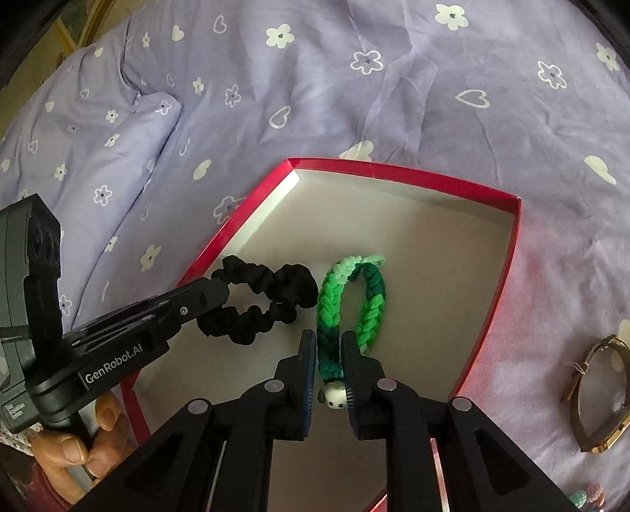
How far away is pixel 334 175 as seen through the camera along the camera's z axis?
0.215 metres

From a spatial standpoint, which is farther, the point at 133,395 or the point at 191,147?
the point at 191,147

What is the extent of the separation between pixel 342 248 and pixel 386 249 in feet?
0.107

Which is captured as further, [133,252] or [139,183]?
[139,183]

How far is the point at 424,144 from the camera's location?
19.4cm

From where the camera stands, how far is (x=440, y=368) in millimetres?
105

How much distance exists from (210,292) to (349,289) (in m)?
0.087

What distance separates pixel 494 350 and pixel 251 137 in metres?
0.365

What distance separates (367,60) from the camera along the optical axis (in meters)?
0.244

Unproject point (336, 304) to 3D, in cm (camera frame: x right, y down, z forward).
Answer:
(1.1, 2.6, 12.9)

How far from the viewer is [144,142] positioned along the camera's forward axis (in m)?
0.423

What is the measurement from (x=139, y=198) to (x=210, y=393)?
0.487 m

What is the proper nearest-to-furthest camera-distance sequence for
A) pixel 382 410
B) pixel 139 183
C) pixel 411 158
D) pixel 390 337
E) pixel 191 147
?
pixel 382 410 < pixel 390 337 < pixel 411 158 < pixel 191 147 < pixel 139 183

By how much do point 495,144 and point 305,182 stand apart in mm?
181

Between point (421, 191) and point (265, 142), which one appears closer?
point (421, 191)

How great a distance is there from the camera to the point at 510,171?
0.139m

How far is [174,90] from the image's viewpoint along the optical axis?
436mm

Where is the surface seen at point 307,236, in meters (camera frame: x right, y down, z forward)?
(-0.006, -0.016, 0.200)

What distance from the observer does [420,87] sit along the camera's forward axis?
21.5 centimetres

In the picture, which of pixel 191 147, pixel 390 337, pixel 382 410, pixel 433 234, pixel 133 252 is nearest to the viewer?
pixel 382 410

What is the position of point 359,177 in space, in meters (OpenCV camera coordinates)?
(0.036, -0.065, 0.197)

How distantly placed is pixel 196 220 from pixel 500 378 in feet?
1.047

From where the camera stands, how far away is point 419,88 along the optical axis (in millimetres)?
215
